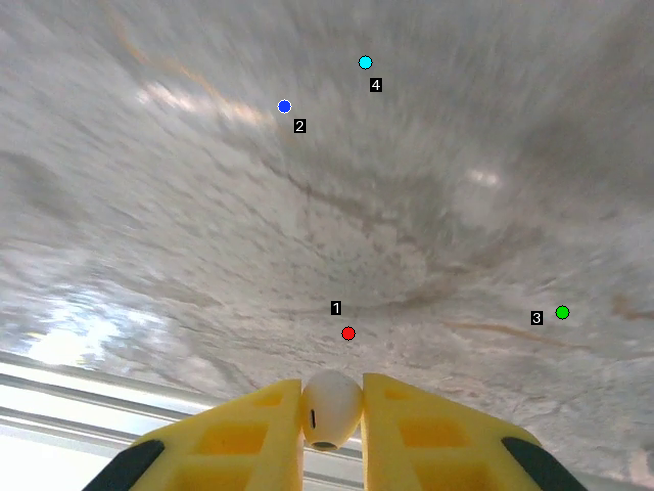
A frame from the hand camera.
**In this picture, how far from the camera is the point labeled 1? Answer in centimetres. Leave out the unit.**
11.4

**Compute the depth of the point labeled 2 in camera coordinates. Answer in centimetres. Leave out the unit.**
7.5

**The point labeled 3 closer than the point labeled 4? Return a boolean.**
False

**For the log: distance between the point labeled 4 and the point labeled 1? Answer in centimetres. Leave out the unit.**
7.3

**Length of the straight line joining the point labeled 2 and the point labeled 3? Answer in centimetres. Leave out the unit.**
8.3

